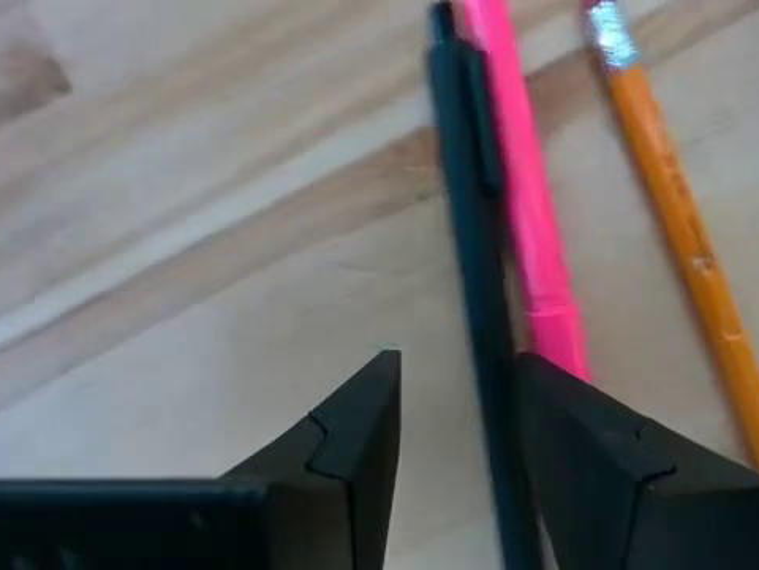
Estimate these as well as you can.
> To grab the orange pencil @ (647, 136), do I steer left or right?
My answer: right.
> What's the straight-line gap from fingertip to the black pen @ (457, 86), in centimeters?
Close to 6.2 cm.
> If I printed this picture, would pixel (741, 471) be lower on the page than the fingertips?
Yes.
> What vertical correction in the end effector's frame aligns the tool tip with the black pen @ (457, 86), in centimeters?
Shift 5.9 cm up.
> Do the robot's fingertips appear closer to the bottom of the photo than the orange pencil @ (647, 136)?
Yes.
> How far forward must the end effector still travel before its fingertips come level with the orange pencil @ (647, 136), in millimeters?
The orange pencil @ (647, 136): 18 mm.
